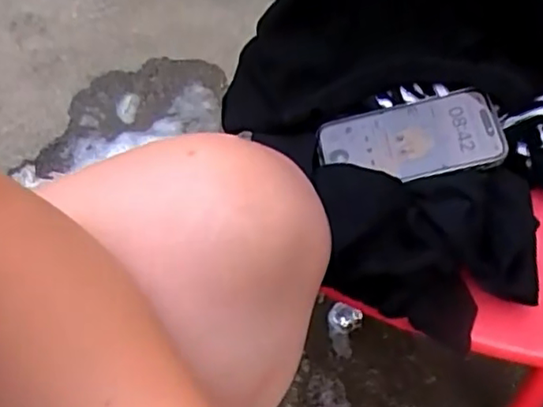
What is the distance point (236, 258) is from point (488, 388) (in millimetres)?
519

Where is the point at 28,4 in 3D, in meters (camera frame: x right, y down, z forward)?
(-0.424, -0.348, 1.058)

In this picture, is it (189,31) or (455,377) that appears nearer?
(455,377)

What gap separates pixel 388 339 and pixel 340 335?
0.203ft

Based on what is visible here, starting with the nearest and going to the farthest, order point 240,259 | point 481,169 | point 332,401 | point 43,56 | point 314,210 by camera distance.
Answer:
point 240,259 < point 314,210 < point 481,169 < point 332,401 < point 43,56

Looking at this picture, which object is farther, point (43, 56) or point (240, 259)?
point (43, 56)

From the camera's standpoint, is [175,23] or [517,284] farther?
[175,23]

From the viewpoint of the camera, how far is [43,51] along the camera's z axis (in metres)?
1.005

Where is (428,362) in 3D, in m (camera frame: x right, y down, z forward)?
(0.189, 0.191, 0.736)

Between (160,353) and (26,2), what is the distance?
992 mm

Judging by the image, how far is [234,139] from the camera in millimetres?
338

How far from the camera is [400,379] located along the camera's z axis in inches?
28.58

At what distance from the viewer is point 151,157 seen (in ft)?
1.055

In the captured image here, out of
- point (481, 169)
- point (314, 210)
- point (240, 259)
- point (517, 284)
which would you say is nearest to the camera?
point (240, 259)

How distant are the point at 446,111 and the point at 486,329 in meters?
0.182

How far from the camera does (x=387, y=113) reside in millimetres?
533

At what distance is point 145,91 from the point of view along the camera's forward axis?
98.9cm

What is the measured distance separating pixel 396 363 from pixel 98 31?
2.415 feet

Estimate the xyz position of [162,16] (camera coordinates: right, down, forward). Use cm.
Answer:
(-18.1, -31.3, 101.5)

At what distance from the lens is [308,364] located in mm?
730

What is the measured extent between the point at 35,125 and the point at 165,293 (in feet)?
2.361

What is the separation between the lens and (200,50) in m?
1.126

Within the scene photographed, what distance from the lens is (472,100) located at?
0.520 meters
